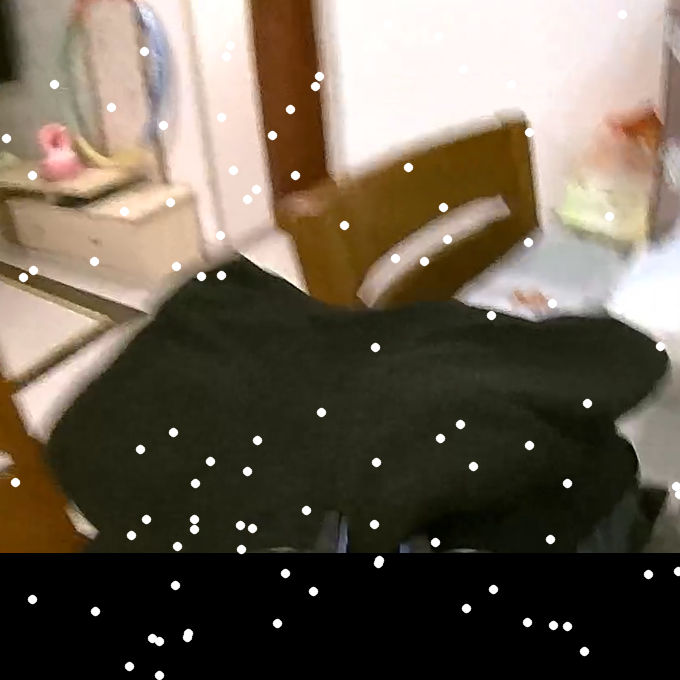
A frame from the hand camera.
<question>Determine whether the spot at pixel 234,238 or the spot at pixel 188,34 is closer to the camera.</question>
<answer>The spot at pixel 188,34 is nearer the lens.</answer>
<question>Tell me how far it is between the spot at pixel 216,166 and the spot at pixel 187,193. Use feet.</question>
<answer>roughly 0.6 feet</answer>
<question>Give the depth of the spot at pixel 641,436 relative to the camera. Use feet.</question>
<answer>I'd estimate 1.2 feet.</answer>
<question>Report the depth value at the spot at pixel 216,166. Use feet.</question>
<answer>Looks like 9.1 feet.</answer>
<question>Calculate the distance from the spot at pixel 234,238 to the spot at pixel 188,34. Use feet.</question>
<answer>~3.4 feet</answer>
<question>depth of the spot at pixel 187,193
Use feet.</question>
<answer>It's roughly 9.1 feet from the lens.</answer>
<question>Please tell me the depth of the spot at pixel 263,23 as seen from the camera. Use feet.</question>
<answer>It's 9.7 feet away.</answer>
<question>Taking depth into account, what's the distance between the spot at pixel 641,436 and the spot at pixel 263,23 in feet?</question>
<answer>Around 9.9 feet, point to point.</answer>
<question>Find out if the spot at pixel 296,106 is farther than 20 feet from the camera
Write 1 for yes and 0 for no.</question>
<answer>0</answer>
